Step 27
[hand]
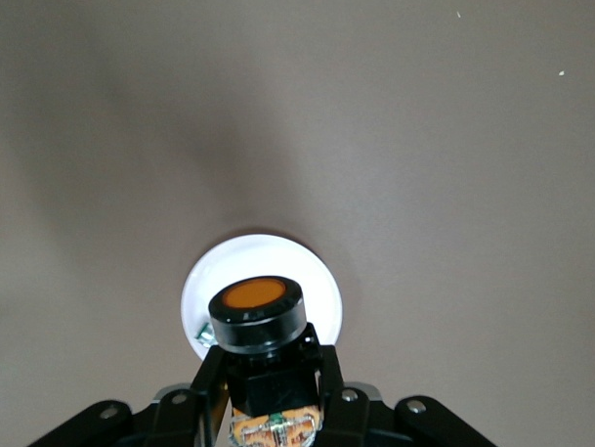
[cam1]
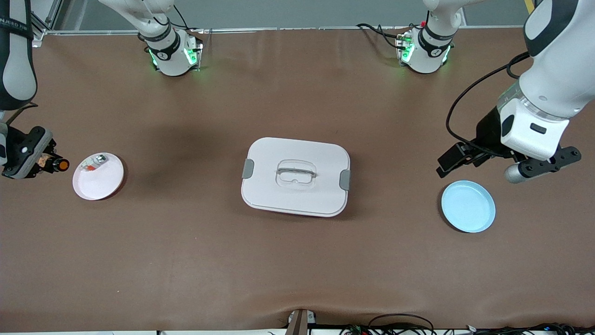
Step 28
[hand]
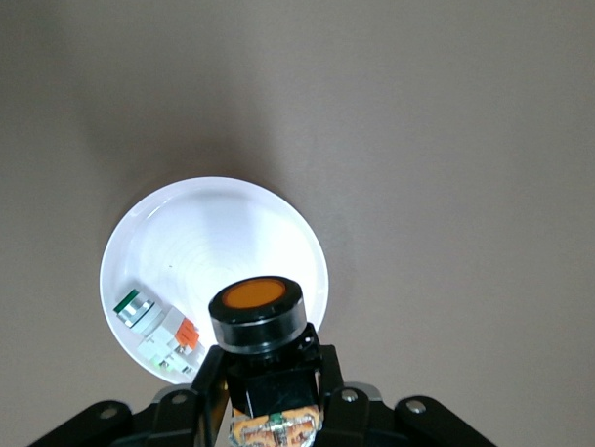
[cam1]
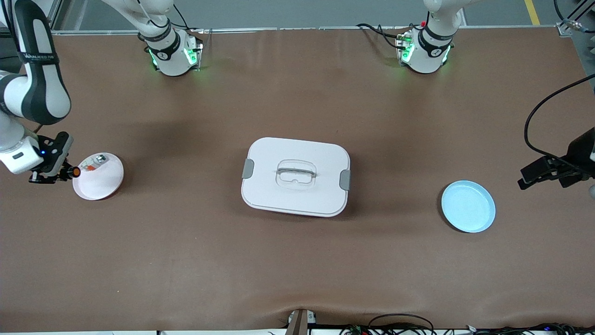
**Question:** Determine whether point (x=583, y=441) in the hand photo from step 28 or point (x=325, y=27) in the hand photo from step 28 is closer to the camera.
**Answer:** point (x=325, y=27) in the hand photo from step 28

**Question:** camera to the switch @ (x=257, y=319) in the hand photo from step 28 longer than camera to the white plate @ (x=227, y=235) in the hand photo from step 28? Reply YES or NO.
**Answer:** NO

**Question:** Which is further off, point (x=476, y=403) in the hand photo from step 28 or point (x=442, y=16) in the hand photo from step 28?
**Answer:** point (x=476, y=403) in the hand photo from step 28

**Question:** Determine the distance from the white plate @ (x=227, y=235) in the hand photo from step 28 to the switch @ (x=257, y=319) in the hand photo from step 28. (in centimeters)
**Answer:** 19.4 cm

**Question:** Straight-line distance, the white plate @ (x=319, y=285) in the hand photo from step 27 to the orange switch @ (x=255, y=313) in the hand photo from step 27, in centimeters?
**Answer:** 31.4 cm

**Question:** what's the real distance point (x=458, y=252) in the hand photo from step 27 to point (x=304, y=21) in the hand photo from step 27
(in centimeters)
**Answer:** 30.7 cm

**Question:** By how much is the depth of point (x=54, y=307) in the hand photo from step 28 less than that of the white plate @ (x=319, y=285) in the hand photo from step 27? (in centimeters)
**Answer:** 12.0 cm

